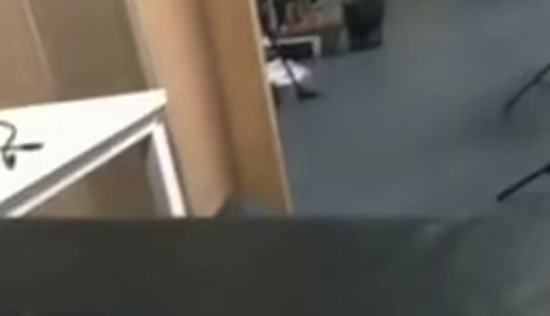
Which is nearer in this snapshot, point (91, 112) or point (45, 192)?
point (45, 192)

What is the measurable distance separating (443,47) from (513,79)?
40.16 inches

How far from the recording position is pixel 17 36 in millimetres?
2312

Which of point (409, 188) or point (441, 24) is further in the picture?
point (441, 24)

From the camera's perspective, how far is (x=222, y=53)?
2.473 metres

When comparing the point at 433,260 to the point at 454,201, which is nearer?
the point at 433,260

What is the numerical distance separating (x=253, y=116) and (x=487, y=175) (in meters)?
0.927

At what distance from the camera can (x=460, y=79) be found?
4.000 m

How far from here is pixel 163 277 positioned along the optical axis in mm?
596

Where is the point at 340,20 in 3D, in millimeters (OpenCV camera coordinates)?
(482, -1033, 5471)

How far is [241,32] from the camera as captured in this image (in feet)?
7.684

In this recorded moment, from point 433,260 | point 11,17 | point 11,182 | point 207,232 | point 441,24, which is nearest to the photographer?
point 433,260

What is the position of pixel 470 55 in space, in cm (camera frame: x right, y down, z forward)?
(117.2, -60.3, 437.9)

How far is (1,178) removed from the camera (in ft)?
3.426

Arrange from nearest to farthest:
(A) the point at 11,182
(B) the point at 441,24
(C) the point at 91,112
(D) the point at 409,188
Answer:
(A) the point at 11,182 < (C) the point at 91,112 < (D) the point at 409,188 < (B) the point at 441,24

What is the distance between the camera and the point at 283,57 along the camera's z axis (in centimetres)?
475.7

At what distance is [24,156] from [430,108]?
277.3 cm

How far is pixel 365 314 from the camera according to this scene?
0.481m

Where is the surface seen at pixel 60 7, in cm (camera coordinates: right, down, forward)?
(-68.2, -47.2, 220.4)

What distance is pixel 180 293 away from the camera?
22.09 inches

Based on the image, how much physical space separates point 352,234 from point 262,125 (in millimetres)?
1880

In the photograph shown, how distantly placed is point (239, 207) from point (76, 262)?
1980 mm

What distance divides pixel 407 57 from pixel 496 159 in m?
1.938
